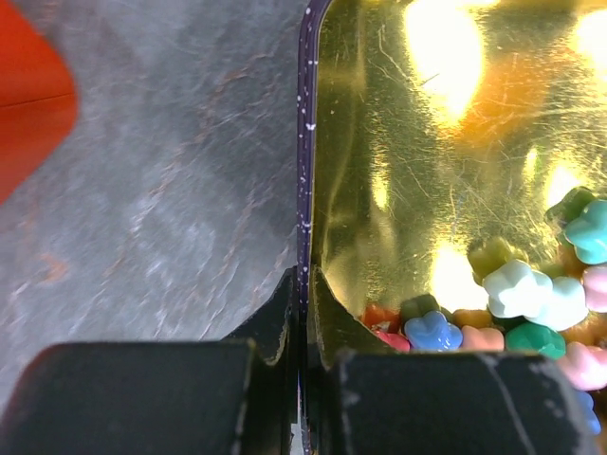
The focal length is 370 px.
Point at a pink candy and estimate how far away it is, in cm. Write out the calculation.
Location: (582, 364)
Edges: (581, 344), (581, 390)
Apparent size = 390 - 344 = 46 px
True size ~ 2.0 cm
Depth = focal length * true size / apparent size = 370 * 2.0 / 46 = 16.1 cm
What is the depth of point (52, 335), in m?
0.195
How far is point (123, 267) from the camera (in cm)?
17.3
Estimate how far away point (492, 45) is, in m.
0.122
